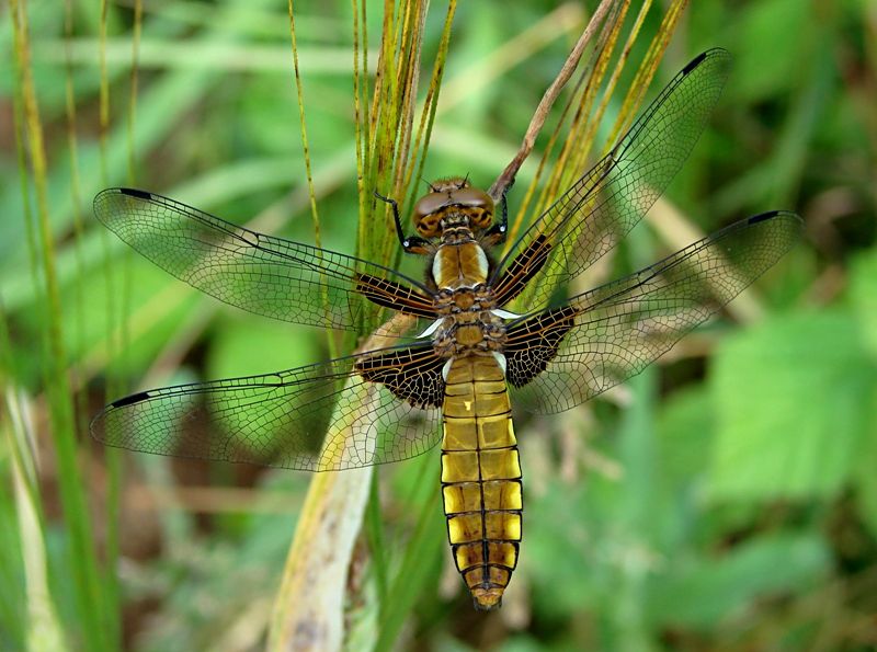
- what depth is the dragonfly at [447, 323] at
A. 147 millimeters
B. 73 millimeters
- A. 147 millimeters
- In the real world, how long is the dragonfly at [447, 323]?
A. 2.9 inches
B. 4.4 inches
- A. 2.9 inches
